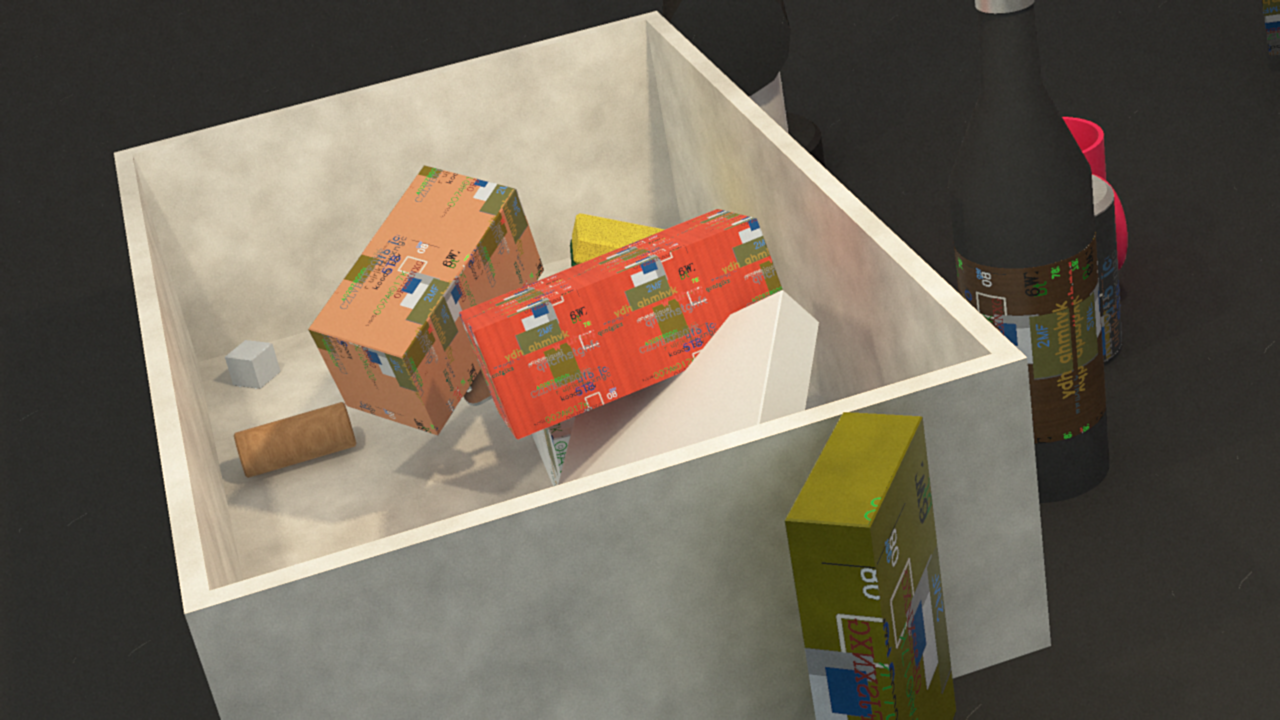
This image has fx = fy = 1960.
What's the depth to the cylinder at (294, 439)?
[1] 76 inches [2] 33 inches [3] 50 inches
[3]
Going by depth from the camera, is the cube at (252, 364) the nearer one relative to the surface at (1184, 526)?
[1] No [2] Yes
[1]
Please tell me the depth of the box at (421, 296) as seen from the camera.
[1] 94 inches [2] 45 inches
[2]
